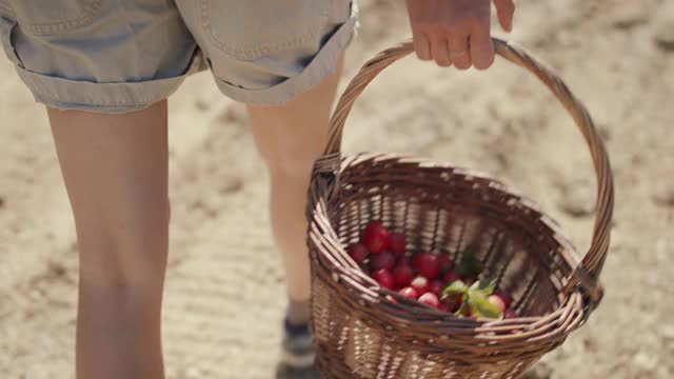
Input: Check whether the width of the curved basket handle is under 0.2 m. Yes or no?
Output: No
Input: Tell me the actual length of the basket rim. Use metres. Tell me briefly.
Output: The maximum extent of the basket rim is roughly 0.32 m.
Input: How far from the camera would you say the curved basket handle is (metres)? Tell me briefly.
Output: From the lens, the curved basket handle is about 1.48 m away.
